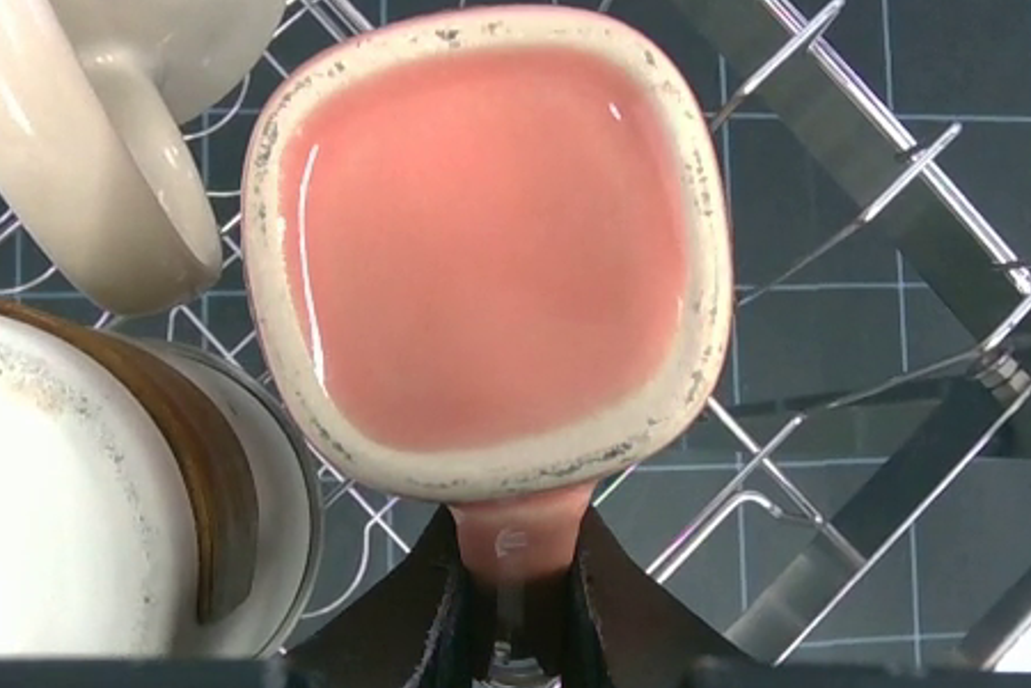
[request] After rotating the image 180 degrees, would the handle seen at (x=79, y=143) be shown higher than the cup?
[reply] No
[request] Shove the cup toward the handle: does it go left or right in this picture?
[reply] Left
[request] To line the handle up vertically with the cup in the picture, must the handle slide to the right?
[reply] Yes
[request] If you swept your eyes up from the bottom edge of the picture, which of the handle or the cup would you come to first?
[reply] The cup
